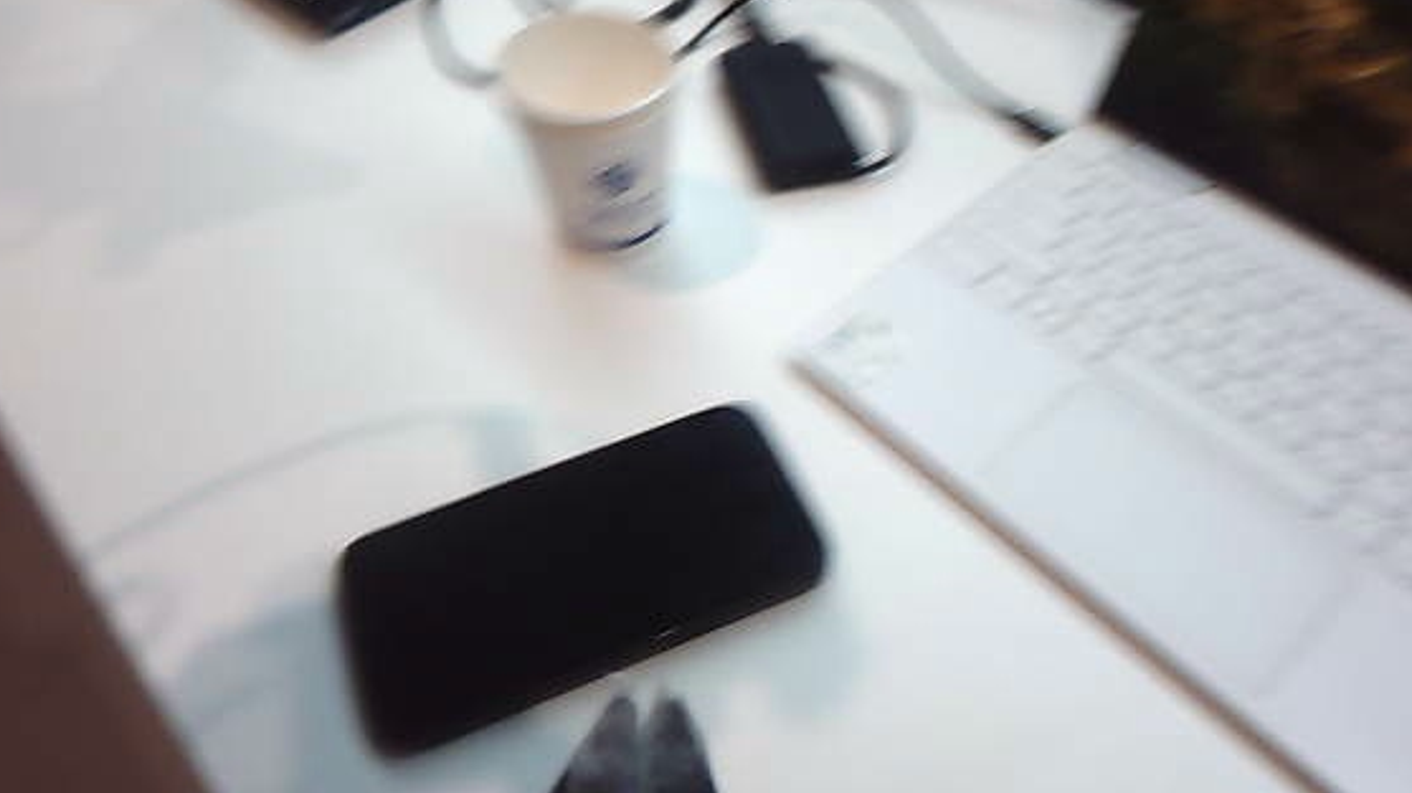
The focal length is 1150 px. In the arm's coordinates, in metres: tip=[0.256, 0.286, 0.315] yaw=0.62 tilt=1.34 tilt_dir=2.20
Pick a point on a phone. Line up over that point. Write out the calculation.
Phone: pixel (581, 571)
Spot straight below the gripper: below the picture
Error right in the picture ≈ -0.061 m
Error up in the picture ≈ 0.165 m
Picture right, in the arm's axes = (cos(yaw), sin(yaw)) = (cos(0.62), sin(0.62)) = (0.814, 0.581)
Picture up, in the arm's axes = (-sin(yaw), cos(yaw)) = (-0.581, 0.814)
Move = error right × picture right + error up × picture up = -0.061 × (0.814, 0.581) + 0.165 × (-0.581, 0.814) = (-0.146, 0.099) m
Target = tip + move = (0.256, 0.286) + (-0.146, 0.099) = (0.110, 0.385) m
Length of the move = √((-0.146)² + 0.099²) = 0.176 m
Lined up to begin with (within 0.02 m)? 0.176 ≥ 0.02, so no
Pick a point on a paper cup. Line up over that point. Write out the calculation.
Paper cup: pixel (591, 127)
Spot straight below the gripper: below the picture
Error right in the picture ≈ -0.062 m
Error up in the picture ≈ 0.305 m
Picture right, in the arm's axes = (cos(yaw), sin(yaw)) = (cos(0.62), sin(0.62)) = (0.814, 0.581)
Picture up, in the arm's axes = (-sin(yaw), cos(yaw)) = (-0.581, 0.814)
Move = error right × picture right + error up × picture up = -0.062 × (0.814, 0.581) + 0.305 × (-0.581, 0.814) = (-0.228, 0.212) m
Target = tip + move = (0.256, 0.286) + (-0.228, 0.212) = (0.028, 0.498) m
Length of the move = √((-0.228)² + 0.212²) = 0.311 m
Lined up to begin with (within 0.02 m)? 0.311 ≥ 0.02, so no
